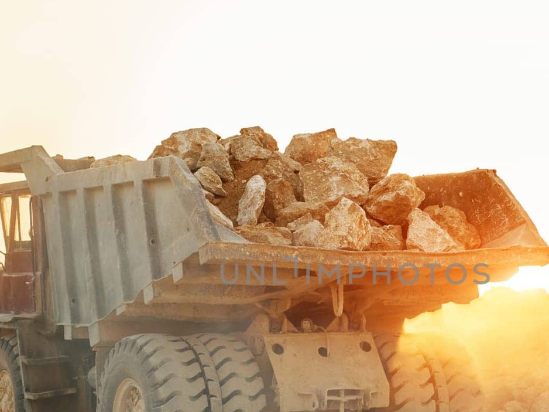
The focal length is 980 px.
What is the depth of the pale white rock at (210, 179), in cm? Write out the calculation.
Endpoints: (201, 166), (221, 196)
Real size ≈ 29.4 cm
Apparent size = √((221 - 201)² + (196 - 166)²) = 36 px
Distance = focal length × real size / apparent size = 980 × 29.4 / 36 = 800.3 cm
